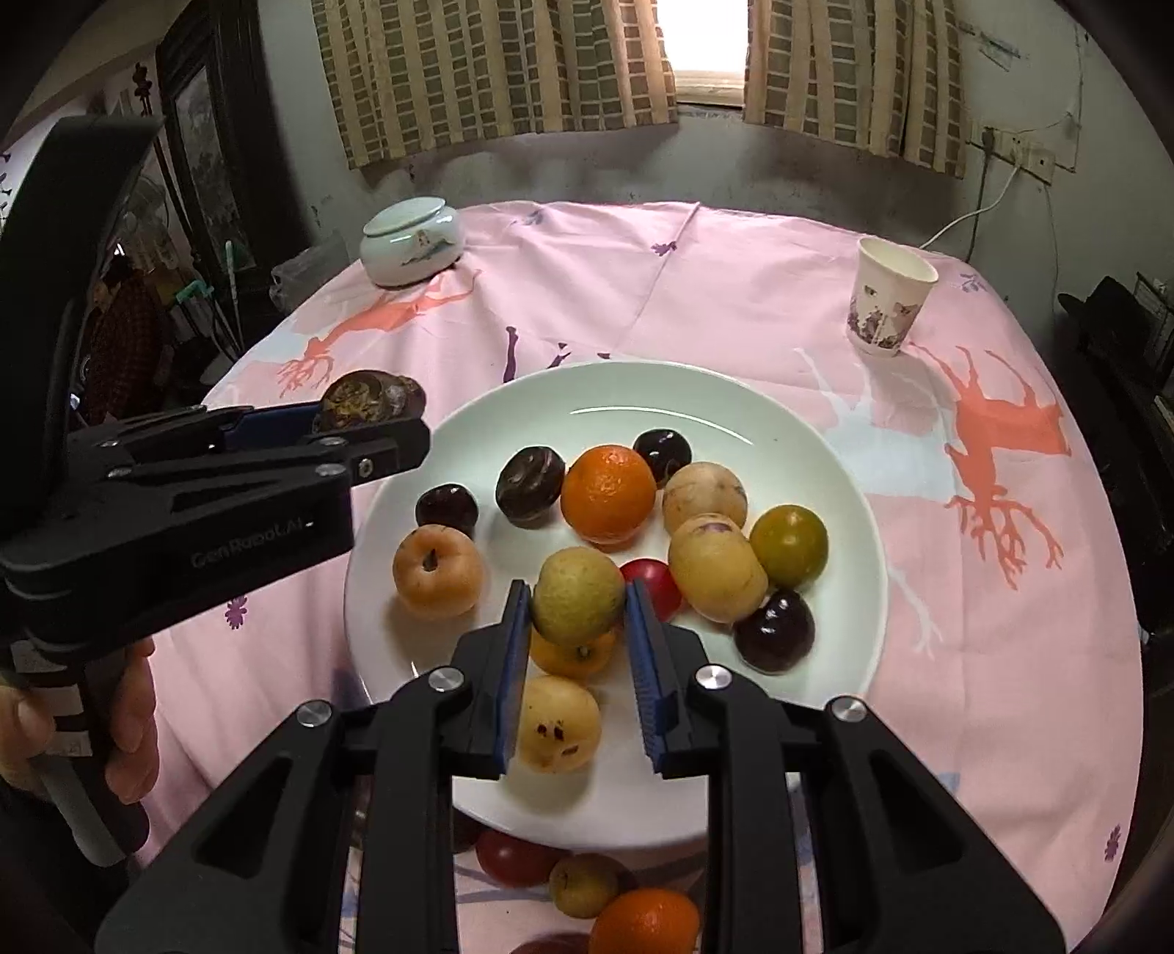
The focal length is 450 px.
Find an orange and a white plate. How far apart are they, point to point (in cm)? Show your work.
Orange: at (609, 488), depth ≈ 19.9 cm
White plate: at (609, 806), depth ≈ 14.0 cm
Offset across the image ≈ 12.2 cm
Depth offset = 19.9 - 14.0 = 5.9 cm
Straight-line distance = sqrt(offset across the image^2 + depth offset^2) = sqrt(12.2^2 + 5.9^2) = 13.6 cm
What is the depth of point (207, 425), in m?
0.122
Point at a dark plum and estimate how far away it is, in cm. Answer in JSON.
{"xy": [772, 637], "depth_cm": 16.2}
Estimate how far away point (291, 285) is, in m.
0.843
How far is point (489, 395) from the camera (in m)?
0.267
